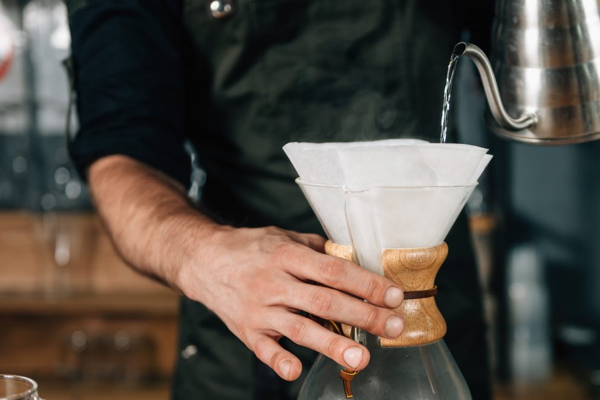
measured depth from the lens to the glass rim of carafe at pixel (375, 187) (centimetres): 82.7
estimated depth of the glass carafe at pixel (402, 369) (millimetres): 880
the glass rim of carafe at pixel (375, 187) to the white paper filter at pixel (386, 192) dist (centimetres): 0.8
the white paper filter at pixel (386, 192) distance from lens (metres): 0.829
